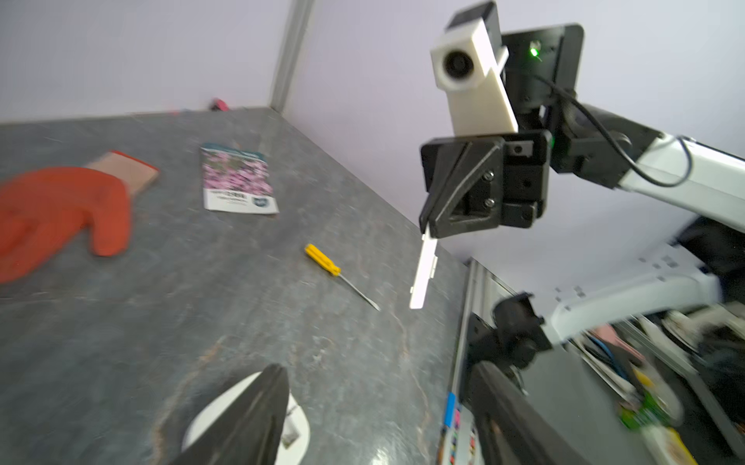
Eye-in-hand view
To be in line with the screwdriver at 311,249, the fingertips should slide 108 millimetres to the left.
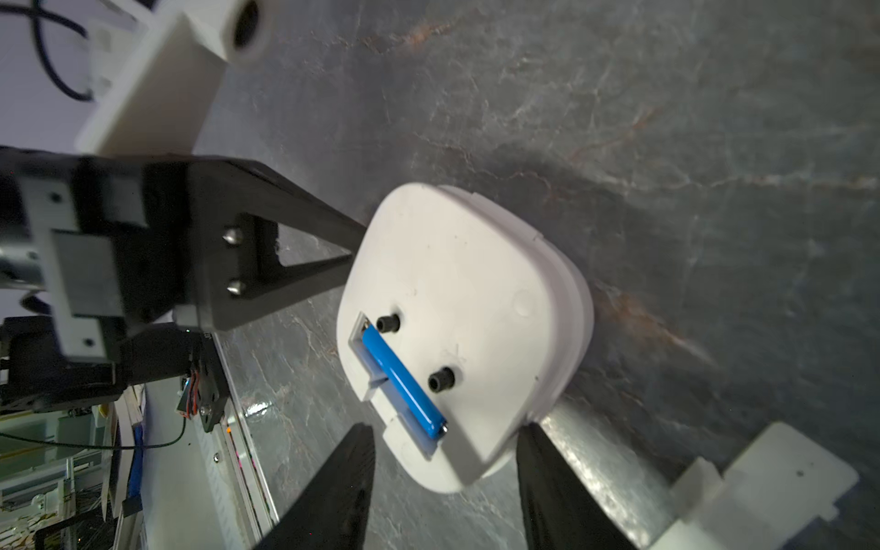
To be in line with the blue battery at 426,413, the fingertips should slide 6 millimetres to the left.
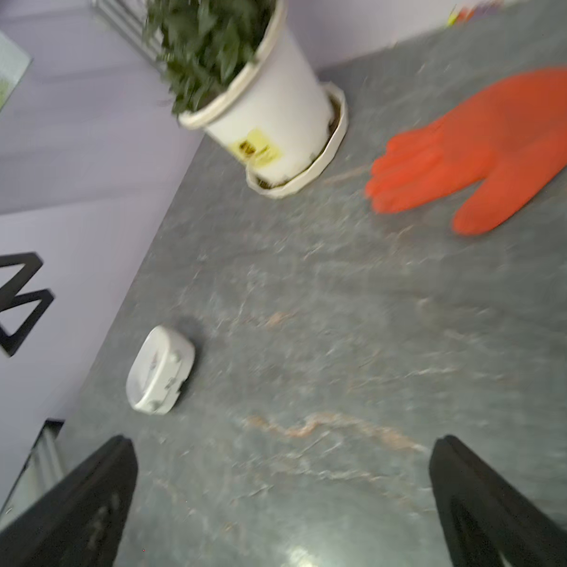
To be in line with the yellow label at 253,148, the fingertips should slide 34 millimetres to the left.
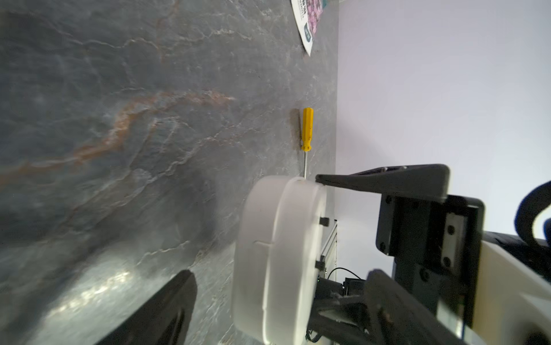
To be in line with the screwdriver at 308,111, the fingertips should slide 52 millimetres to the right.
